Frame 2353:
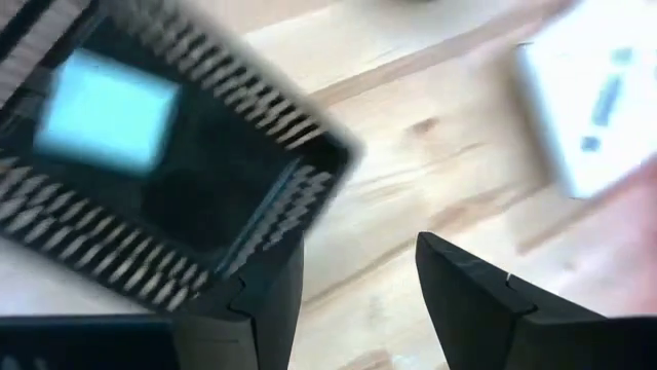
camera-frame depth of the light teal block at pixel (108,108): 6.5 inches
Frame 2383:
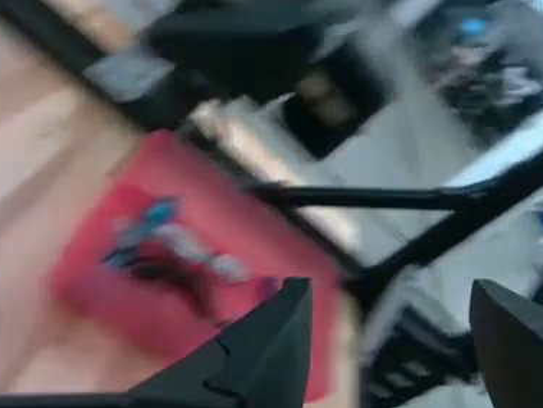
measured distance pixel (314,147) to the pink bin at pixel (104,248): 10.9 inches
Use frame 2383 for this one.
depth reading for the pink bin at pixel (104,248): 17.8 inches
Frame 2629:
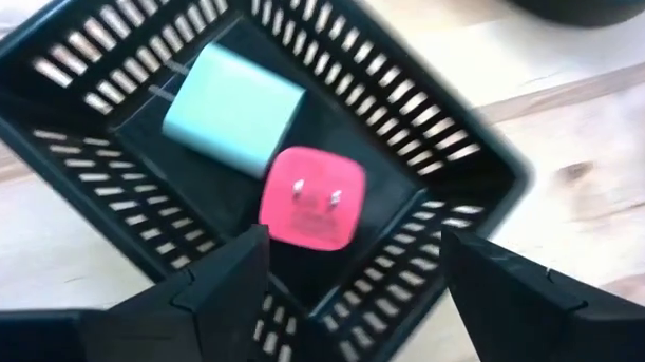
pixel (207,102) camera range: 5.6 inches
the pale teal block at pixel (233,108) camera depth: 5.6 inches
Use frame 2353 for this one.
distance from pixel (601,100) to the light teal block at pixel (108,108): 12.4 inches
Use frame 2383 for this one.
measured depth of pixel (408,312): 29.2 inches
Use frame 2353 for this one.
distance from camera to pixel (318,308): 8.8 inches
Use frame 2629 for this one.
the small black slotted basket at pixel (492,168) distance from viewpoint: 5.0 inches
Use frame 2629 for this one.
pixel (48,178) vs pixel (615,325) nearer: pixel (615,325)
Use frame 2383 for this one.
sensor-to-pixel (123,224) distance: 19.0 inches
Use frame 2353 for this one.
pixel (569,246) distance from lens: 11.1 inches
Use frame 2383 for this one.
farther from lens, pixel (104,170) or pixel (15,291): pixel (104,170)
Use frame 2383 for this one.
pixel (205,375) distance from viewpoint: 2.5 inches
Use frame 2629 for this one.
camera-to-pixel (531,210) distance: 7.2 inches
